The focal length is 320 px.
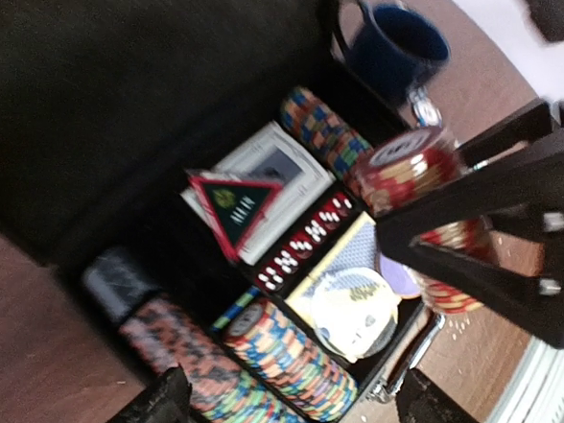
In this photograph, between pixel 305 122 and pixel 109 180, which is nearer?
pixel 109 180

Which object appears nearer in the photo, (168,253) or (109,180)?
(109,180)

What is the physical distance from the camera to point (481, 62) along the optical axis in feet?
1.391

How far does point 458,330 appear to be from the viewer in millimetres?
259

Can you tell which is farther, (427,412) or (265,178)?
(265,178)

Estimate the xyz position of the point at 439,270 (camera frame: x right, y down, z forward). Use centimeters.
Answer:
(5.6, 2.1, 10.5)

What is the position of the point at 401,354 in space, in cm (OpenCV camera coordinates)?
(9.9, 11.9, 23.8)

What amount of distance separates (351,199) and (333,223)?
1.05 inches

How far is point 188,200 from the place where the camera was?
0.212 meters

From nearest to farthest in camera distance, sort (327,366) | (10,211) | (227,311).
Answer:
(10,211)
(327,366)
(227,311)

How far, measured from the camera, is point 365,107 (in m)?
0.282

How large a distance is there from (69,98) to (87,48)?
0.090ft

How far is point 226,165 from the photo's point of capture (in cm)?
22.2

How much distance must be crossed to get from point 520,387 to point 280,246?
1.051ft

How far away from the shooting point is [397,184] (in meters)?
0.106

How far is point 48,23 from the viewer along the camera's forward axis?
106mm

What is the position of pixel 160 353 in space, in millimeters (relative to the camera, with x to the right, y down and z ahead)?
(-68, 79, 160)

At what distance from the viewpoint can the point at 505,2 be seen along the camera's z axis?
43.1cm

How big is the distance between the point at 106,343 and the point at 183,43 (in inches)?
7.41

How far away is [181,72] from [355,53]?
0.171 meters

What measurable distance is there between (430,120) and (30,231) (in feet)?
1.246

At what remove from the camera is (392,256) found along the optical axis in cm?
11.7

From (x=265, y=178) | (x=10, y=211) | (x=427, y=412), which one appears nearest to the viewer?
(x=427, y=412)
